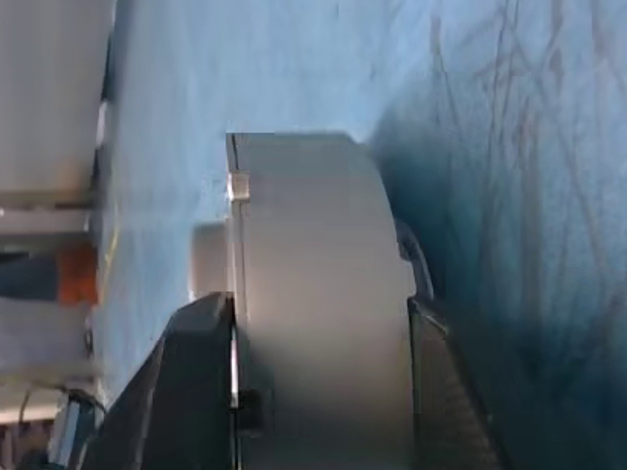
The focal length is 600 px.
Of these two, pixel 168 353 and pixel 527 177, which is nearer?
pixel 168 353

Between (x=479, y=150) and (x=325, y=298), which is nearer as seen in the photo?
(x=325, y=298)

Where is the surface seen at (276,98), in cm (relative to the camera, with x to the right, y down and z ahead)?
(-1.4, -4.9, 22.0)

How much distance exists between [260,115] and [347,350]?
0.166 metres

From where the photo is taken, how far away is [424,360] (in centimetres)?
8.2

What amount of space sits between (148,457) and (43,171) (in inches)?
36.00

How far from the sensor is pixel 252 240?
91 mm

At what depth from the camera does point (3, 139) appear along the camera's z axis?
2.691 ft

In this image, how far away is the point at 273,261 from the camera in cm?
9.0

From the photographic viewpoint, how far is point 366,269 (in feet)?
0.302

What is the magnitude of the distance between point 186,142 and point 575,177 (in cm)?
29.2

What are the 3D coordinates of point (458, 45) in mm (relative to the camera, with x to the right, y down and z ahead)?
(27, -36, 120)

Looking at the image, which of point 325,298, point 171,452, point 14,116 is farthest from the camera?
point 14,116

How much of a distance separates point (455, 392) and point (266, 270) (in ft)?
0.103

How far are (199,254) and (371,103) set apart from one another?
0.064 meters

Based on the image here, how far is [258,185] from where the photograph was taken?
0.098m

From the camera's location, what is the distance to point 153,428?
0.213 feet

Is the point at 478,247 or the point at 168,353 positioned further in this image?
the point at 478,247

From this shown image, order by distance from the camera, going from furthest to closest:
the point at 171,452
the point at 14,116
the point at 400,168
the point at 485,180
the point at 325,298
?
the point at 14,116, the point at 400,168, the point at 485,180, the point at 325,298, the point at 171,452

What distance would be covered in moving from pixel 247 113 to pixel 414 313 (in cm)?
18.1

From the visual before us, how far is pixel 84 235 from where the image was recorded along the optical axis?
0.971 meters

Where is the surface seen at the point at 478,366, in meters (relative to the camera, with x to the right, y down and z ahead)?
(0.019, 0.015, 0.073)

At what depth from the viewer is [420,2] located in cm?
13.1
